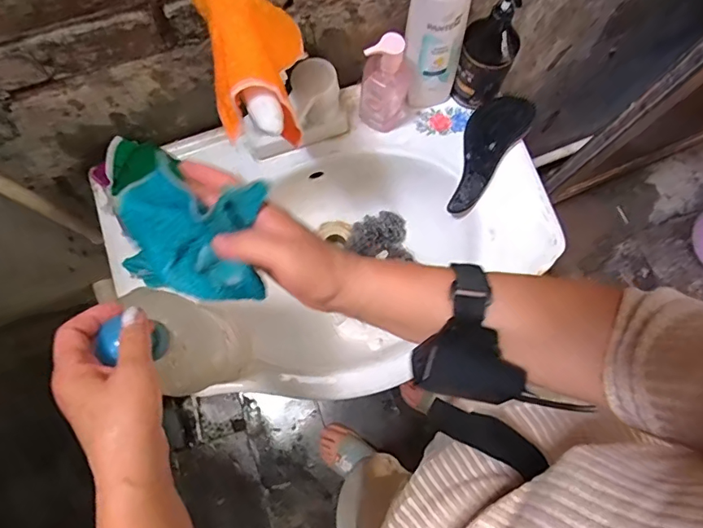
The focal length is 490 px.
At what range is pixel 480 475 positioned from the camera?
0.392m

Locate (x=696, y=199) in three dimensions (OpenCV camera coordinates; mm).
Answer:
(1028, -193, 1455)

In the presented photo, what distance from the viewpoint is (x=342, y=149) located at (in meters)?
0.696

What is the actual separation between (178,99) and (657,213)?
1370mm

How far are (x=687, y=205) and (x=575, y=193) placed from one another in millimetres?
453

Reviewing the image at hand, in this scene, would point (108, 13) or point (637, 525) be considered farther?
point (108, 13)

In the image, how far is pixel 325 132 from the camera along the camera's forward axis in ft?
2.214

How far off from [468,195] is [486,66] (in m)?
0.164

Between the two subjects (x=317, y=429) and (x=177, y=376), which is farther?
(x=317, y=429)

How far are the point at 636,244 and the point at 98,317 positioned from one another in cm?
141.4

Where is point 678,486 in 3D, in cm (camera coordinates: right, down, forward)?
(14.2, 9.6, 21.1)

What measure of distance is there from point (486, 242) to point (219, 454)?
954 millimetres

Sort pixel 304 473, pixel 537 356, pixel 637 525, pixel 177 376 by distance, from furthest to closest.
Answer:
1. pixel 304 473
2. pixel 177 376
3. pixel 537 356
4. pixel 637 525

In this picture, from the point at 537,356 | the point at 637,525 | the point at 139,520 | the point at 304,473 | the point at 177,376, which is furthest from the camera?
the point at 304,473

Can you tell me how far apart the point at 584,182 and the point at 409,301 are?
108.8 cm

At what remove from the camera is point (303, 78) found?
600mm

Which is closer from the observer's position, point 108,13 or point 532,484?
point 532,484

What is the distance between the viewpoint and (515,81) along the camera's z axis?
0.886 m

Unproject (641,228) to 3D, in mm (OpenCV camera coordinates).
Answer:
(836, -102, 1409)

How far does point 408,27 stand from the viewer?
0.587 metres

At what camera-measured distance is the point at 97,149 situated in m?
0.653

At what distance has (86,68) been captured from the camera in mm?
532

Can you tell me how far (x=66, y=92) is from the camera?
0.553 metres
